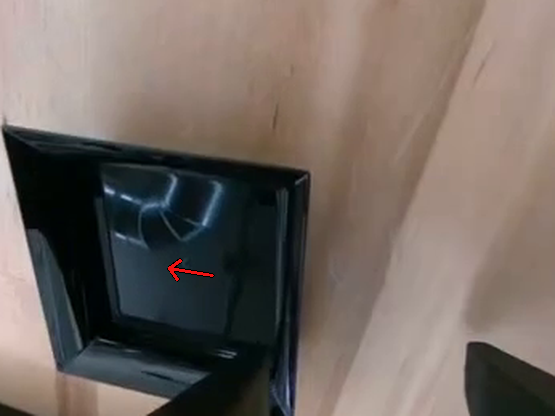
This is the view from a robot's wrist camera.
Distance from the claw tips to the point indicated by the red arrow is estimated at 2 in.
